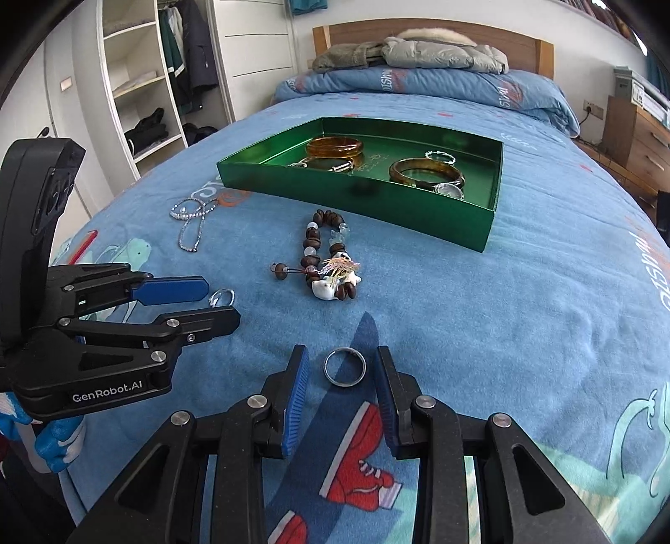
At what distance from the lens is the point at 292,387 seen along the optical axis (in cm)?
8.5

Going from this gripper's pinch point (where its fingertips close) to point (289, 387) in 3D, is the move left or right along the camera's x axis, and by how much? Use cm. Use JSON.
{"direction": "left", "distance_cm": 1.9}

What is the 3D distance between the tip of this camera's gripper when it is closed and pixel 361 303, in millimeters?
31

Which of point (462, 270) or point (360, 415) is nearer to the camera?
point (360, 415)

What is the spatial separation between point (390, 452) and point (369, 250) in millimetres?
122

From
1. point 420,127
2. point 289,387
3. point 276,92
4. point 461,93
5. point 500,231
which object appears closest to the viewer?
point 289,387

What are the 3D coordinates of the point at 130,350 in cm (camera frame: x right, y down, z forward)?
(-8.6, 2.6, 7.7)

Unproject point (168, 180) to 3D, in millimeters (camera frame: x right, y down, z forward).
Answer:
(-336, -205, 387)

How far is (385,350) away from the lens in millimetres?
109

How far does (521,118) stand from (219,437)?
1144mm

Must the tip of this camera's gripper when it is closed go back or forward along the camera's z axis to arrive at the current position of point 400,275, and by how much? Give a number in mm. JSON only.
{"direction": "forward", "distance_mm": 22}

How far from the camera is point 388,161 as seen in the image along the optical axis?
27.4 cm

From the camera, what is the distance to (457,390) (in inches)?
4.05

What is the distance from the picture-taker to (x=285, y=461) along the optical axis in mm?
91

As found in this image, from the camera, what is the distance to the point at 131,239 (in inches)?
9.72

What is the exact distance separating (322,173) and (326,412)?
17.2cm

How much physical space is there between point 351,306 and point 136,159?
4.345 feet

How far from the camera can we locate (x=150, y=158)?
1.17 metres

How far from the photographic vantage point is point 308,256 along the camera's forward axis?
16.1cm

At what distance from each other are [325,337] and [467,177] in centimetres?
23.4

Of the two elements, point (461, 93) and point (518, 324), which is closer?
point (518, 324)

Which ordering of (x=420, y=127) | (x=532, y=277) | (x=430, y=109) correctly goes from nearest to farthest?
(x=532, y=277), (x=420, y=127), (x=430, y=109)

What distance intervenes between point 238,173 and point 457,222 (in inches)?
9.01

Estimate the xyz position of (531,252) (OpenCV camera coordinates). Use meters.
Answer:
(0.143, -0.025, 0.155)

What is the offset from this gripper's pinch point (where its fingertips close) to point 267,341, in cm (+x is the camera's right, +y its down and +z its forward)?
(-4.1, -0.7, 0.3)

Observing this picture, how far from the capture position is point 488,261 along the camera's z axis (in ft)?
0.50

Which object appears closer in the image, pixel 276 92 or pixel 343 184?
pixel 343 184
